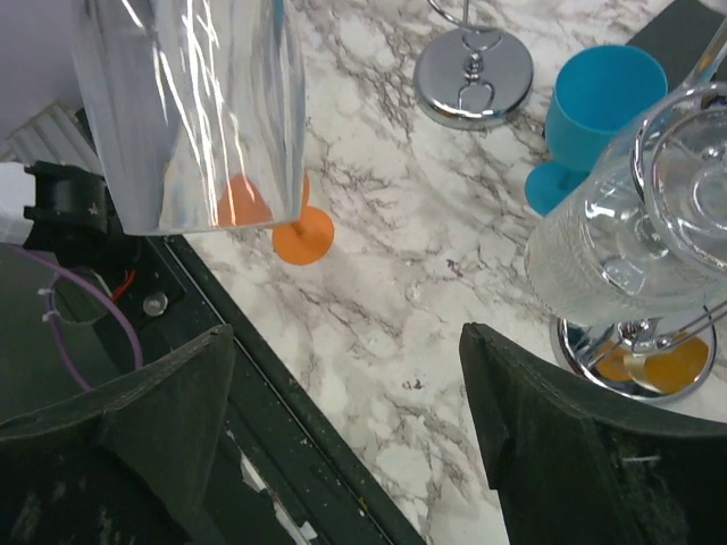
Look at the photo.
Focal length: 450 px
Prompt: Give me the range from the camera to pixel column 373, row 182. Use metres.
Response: 0.536

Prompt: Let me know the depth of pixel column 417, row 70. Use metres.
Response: 0.558

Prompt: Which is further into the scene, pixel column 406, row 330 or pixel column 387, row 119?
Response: pixel column 387, row 119

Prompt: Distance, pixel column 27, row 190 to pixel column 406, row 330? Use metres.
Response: 0.386

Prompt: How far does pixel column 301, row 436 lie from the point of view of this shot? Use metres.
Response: 0.459

